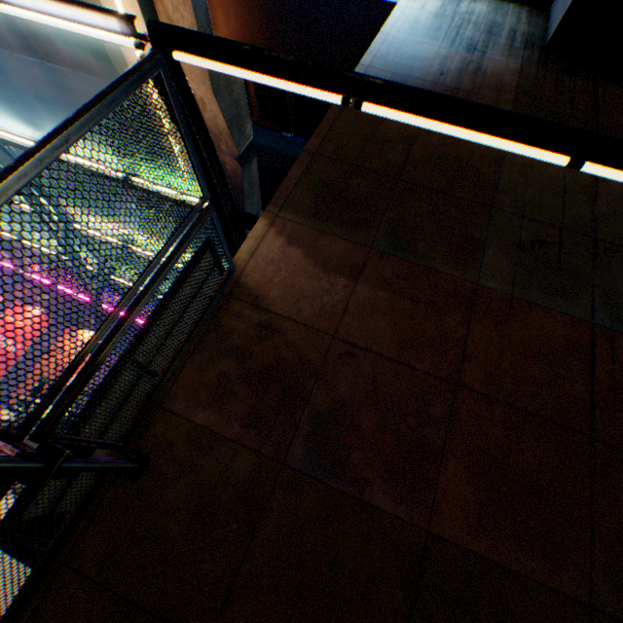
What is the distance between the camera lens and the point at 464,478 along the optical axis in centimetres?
320

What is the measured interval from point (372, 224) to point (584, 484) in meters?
3.91

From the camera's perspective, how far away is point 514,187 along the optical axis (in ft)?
16.8

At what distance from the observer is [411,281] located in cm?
424

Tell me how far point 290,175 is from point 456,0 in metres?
7.78

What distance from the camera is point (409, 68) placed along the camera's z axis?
660cm

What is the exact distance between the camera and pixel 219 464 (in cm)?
319

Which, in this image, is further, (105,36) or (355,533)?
(105,36)

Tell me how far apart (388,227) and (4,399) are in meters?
19.5

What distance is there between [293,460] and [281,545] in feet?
2.36

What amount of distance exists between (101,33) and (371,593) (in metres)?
6.68

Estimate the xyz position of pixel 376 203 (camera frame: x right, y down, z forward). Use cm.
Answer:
(101, -168, 486)

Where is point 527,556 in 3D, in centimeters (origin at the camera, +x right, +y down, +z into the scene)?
(203, 230, 293)

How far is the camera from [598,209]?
4.93 metres

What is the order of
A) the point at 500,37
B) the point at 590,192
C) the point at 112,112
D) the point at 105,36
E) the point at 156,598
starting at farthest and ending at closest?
the point at 500,37 → the point at 590,192 → the point at 105,36 → the point at 156,598 → the point at 112,112

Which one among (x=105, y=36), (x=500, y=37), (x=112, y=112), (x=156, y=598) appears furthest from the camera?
(x=500, y=37)

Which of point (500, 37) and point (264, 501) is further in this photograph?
point (500, 37)

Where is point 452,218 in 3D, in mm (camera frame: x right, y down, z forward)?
(2152, -1422, 4766)

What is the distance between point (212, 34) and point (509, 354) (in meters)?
13.0

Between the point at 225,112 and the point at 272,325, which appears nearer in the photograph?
the point at 272,325

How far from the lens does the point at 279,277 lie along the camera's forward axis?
13.8 feet

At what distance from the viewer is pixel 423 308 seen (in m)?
4.07

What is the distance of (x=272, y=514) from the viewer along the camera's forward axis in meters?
3.02
